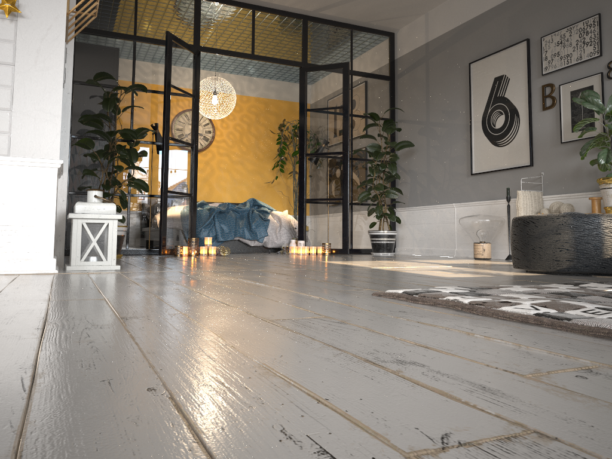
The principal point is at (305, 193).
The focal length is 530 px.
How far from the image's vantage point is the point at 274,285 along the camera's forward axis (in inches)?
82.1

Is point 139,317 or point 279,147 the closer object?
point 139,317

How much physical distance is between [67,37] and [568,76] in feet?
13.2

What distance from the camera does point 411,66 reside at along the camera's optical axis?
22.4 ft

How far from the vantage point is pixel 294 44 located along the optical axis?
657 cm

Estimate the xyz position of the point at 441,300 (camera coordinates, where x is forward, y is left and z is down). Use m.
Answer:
(1.52, -0.39, 0.31)

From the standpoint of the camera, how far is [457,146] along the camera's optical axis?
596cm

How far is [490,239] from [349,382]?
15.6 feet

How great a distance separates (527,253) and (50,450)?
118 inches

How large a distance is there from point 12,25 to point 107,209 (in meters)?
1.09

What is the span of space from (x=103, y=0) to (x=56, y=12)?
3.13 metres

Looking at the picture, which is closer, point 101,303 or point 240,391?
point 240,391

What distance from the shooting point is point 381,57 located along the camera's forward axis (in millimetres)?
7103

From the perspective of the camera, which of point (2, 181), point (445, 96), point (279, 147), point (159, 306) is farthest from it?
point (279, 147)

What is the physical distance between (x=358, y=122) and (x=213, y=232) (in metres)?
2.33

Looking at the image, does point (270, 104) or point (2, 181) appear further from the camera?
point (270, 104)

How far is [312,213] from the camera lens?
251 inches

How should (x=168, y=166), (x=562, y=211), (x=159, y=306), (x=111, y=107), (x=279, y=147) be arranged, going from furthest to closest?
(x=279, y=147) > (x=168, y=166) > (x=111, y=107) > (x=562, y=211) > (x=159, y=306)

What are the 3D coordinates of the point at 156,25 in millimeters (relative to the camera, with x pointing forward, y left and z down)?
(5877, 1657, -1860)

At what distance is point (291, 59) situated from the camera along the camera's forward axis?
21.5ft

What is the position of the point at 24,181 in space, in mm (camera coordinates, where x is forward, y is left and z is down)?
(2741, 1461, -59)

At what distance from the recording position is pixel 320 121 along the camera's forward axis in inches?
254

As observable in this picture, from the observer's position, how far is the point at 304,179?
6.44 metres
